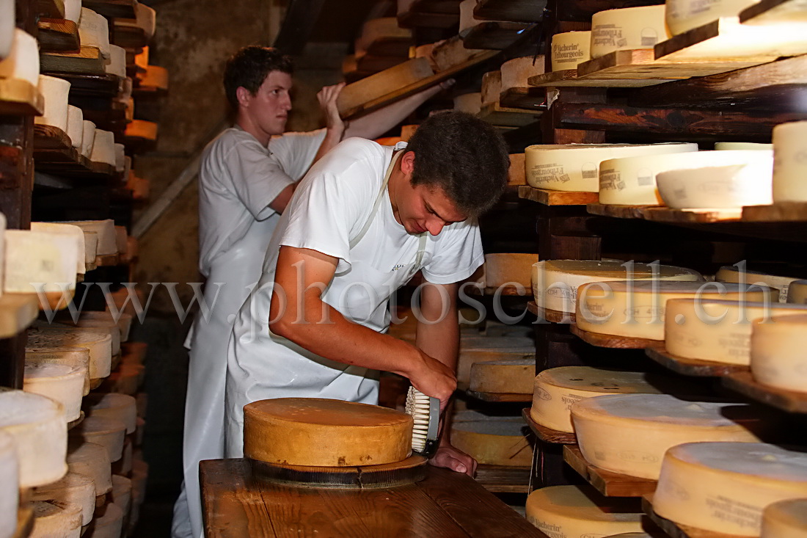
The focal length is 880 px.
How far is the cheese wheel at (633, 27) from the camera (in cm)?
233.0
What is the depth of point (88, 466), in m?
3.16
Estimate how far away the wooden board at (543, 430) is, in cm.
241.6
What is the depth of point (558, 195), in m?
2.43
